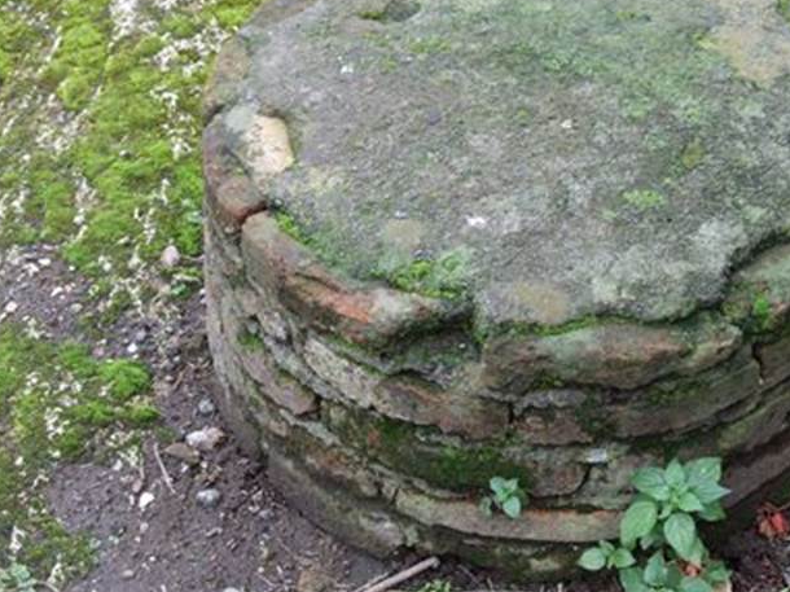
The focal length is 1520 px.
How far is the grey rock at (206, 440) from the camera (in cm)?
304.3
